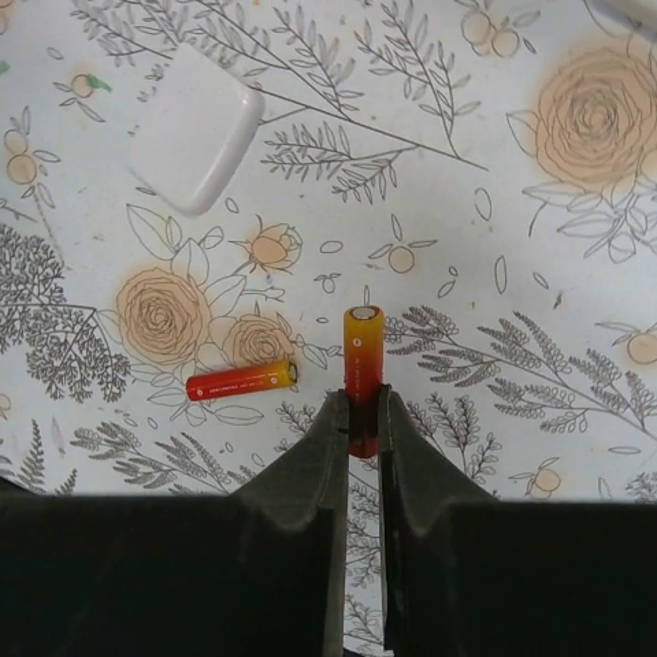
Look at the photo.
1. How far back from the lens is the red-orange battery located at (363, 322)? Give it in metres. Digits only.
0.131
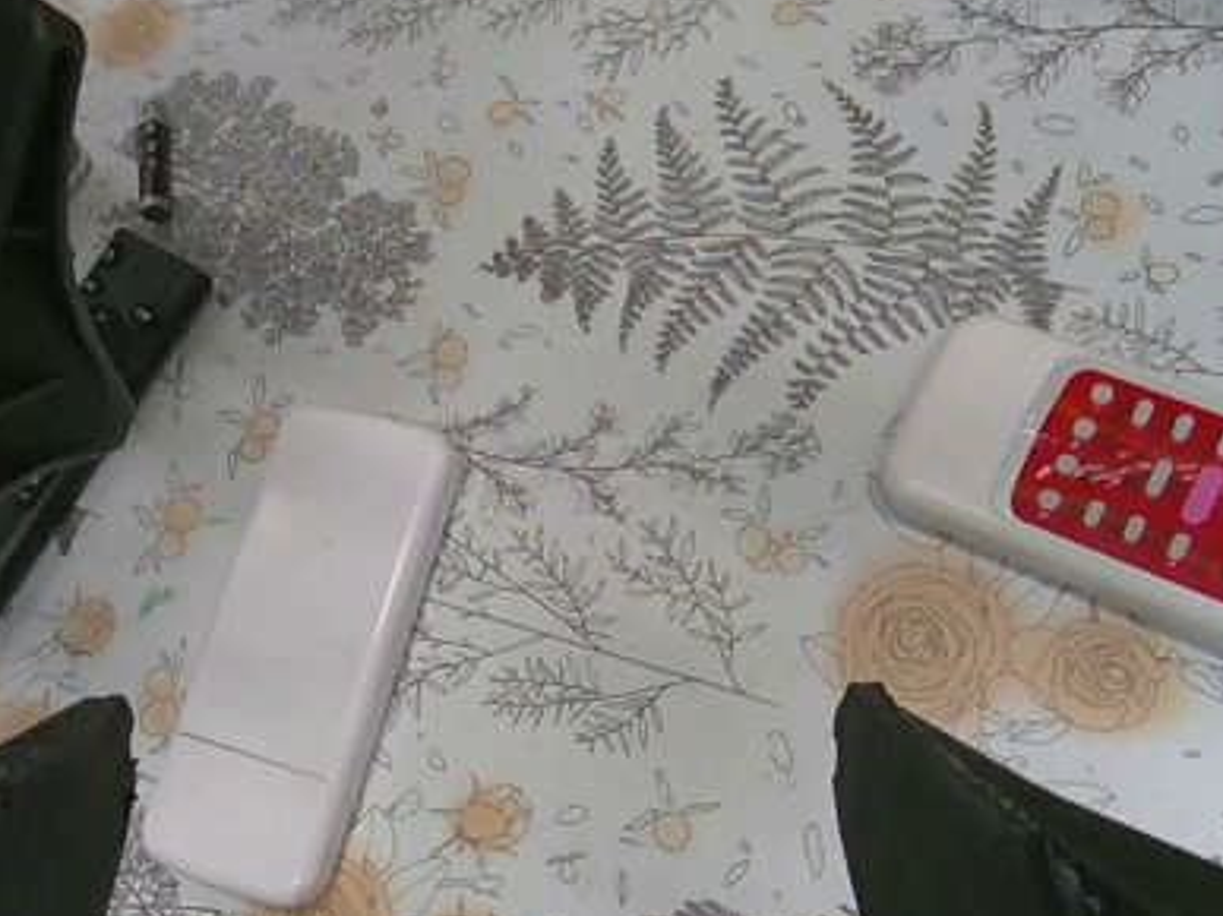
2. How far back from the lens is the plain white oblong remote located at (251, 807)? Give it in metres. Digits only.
0.325
